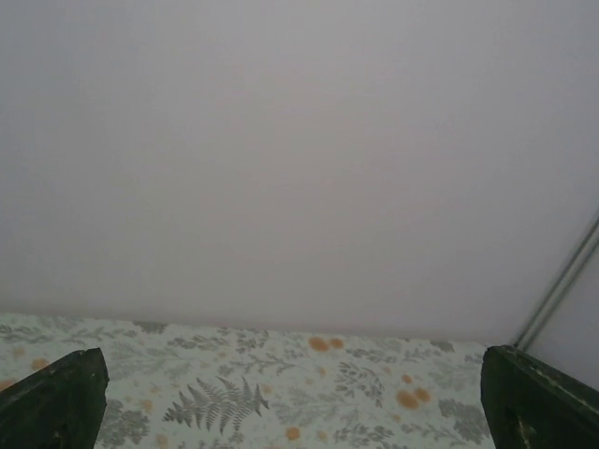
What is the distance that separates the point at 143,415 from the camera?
0.536 meters

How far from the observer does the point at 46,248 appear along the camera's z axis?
1.960 feet

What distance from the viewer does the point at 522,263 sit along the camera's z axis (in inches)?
34.38

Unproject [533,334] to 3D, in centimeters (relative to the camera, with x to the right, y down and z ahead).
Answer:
(54.7, 25.8, 96.5)

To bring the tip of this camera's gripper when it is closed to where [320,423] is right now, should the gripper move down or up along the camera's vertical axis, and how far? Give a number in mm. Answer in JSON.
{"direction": "down", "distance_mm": 267}

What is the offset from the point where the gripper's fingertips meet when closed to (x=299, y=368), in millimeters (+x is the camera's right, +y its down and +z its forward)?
(0, 215, 609)

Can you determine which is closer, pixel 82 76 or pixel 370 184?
pixel 82 76

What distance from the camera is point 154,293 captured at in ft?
2.227

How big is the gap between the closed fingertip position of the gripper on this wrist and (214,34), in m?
0.520

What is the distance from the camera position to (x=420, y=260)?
79.3 centimetres

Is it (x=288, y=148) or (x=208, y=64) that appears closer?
(x=208, y=64)

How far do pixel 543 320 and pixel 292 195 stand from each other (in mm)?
695

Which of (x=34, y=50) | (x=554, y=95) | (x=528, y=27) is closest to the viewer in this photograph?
(x=34, y=50)

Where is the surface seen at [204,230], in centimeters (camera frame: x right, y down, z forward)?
(-15.3, 1.0, 64.8)

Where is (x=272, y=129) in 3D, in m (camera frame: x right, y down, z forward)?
(-0.040, -0.140, 0.599)

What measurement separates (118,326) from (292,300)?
1.001ft

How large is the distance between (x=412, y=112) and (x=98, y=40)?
455mm

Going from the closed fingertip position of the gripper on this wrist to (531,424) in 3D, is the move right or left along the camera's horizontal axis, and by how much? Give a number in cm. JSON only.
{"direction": "right", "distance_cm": 4.6}

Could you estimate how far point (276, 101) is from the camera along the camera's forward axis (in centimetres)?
58.1

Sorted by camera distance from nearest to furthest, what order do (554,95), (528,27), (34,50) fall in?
(34,50), (528,27), (554,95)

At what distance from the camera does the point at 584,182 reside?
2.655 feet

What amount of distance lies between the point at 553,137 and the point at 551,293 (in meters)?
0.384

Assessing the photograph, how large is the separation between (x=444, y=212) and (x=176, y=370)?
0.536 meters

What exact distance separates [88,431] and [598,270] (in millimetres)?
1024

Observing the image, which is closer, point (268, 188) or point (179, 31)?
point (179, 31)

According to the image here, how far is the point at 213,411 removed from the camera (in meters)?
0.574

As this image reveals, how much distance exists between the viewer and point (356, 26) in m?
0.556
